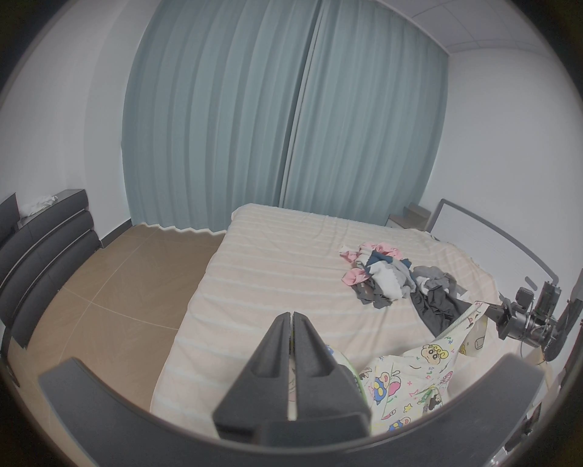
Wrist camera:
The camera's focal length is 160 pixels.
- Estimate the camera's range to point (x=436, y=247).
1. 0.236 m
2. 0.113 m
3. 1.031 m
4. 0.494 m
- 3
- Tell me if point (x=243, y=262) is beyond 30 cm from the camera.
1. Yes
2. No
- 1
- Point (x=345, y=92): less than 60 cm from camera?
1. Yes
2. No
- 2
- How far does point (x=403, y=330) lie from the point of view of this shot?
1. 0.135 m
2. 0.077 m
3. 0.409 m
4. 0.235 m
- 3
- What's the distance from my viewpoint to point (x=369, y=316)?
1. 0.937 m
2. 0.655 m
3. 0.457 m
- 3
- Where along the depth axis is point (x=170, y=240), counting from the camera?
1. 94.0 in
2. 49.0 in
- 2
